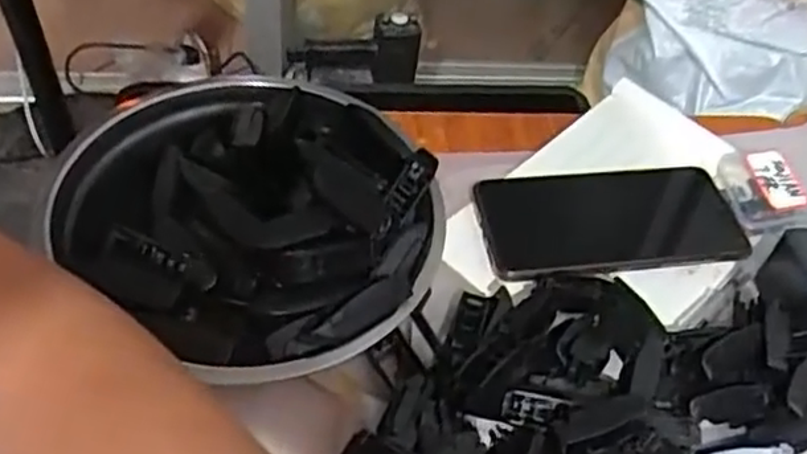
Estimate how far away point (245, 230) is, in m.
0.410
